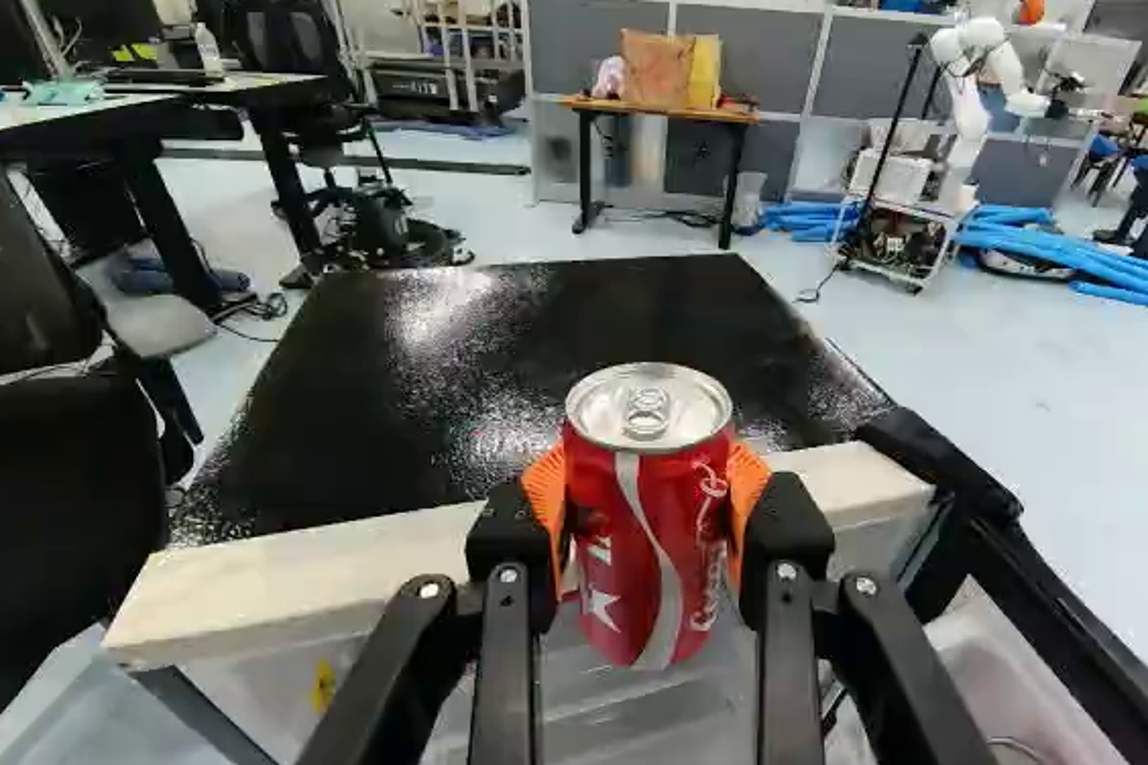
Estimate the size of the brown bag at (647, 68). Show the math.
Real size ≈ 29.2 cm
Edge pixels: (625, 66), (688, 74)
Apparent size = √((688 − 625)² + (74 − 66)²) = 64 px
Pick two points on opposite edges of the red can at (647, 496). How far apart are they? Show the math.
Real size ≈ 11.5 cm
Edge pixels: (647, 363), (647, 668)
Apparent size = 668 − 363 = 305 px
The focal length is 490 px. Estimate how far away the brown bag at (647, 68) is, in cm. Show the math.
Depth = focal length × real size / apparent size = 490 × 29.2 / 64 = 223.6 cm
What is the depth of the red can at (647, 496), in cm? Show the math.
Depth = focal length × real size / apparent size = 490 × 11.5 / 305 = 18.5 cm
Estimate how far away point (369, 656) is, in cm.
10.4
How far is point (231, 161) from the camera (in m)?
3.743
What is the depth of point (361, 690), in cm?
9.7
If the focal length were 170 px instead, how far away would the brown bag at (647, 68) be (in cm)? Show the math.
Depth = focal length × real size / apparent size = 170 × 29.2 / 64 = 77.6 cm
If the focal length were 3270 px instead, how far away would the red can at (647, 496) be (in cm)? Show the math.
Depth = focal length × real size / apparent size = 3270 × 11.5 / 305 = 123.3 cm
